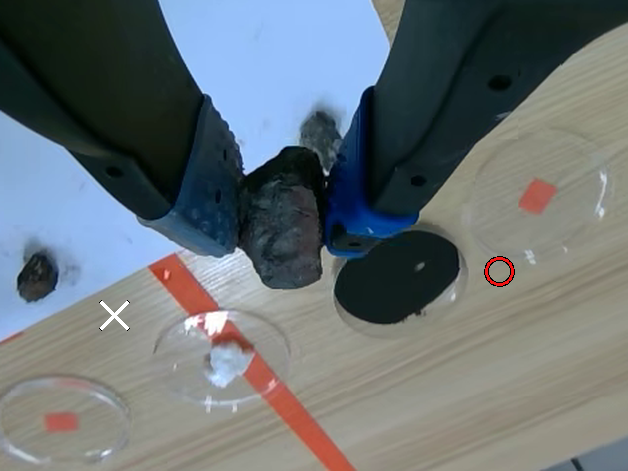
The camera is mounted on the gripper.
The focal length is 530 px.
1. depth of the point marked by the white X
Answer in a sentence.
The point marked by the white X lies at roughly 33.4 centimetres from the camera.
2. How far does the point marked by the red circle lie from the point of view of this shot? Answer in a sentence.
The image puts the point marked by the red circle at a depth of 34.5 centimetres.
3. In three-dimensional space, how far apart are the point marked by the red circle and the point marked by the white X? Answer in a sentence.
The vector from the point marked by the red circle to the point marked by the white X has a length of 24.9 centimetres.
